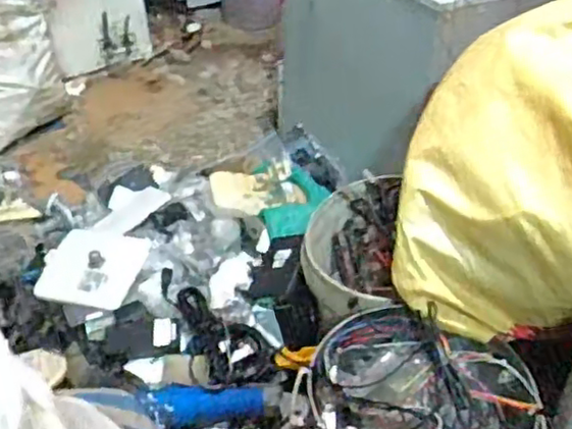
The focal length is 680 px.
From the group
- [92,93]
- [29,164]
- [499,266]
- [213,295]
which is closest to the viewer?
[499,266]

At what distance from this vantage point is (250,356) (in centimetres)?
123.2

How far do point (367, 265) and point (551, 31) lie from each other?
458mm

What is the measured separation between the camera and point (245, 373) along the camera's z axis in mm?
1223

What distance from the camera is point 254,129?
6.874 ft

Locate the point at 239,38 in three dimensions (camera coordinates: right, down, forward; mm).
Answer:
(-174, -664, 2670)

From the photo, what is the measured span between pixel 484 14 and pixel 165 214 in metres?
0.74

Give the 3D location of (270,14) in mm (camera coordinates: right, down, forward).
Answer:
(-55, -756, 2687)

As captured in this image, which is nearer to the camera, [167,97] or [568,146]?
[568,146]

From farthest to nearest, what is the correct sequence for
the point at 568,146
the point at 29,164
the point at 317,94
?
the point at 29,164, the point at 317,94, the point at 568,146

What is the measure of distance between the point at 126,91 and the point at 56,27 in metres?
0.33

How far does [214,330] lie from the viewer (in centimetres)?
127.2

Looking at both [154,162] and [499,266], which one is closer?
[499,266]

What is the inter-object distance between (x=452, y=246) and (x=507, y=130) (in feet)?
0.52

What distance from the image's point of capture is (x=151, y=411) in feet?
3.82

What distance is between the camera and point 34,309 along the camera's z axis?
138.9cm

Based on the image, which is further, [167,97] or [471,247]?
[167,97]

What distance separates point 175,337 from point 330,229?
0.35m

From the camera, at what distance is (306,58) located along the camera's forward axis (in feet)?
5.32

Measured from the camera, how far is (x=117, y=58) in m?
2.35

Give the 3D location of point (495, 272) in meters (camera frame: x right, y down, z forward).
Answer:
(0.270, 0.076, 0.871)

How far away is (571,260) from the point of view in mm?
777

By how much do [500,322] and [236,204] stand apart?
71.5 cm
